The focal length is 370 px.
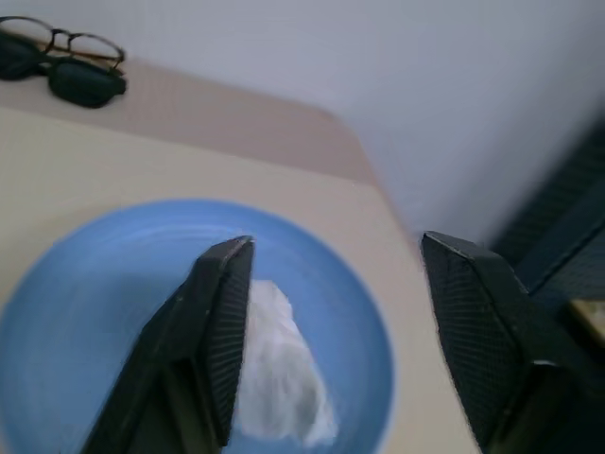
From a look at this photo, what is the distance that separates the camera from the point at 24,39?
14.64 inches

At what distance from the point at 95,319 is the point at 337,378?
0.129 meters

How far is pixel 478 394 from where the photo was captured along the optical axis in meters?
0.070

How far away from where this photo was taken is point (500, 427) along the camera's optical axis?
0.064m

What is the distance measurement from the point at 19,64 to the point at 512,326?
0.460m

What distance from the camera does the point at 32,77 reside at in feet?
1.229

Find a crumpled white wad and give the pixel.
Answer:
(279, 373)

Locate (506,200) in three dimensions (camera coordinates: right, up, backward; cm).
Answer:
(49.2, 6.2, -86.9)

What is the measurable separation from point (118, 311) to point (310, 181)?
0.814ft

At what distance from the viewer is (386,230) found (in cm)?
36.9

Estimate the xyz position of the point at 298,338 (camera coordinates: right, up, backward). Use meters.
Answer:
(0.000, -0.058, -0.192)

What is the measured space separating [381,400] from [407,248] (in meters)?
0.192

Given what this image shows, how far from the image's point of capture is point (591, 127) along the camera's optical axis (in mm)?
835

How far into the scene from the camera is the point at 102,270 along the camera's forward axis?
198 millimetres

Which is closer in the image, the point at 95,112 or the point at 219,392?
the point at 219,392

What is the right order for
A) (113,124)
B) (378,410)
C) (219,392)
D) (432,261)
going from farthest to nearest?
(113,124) > (378,410) > (432,261) > (219,392)

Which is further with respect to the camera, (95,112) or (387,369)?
(95,112)

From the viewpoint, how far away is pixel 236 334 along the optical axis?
80 mm
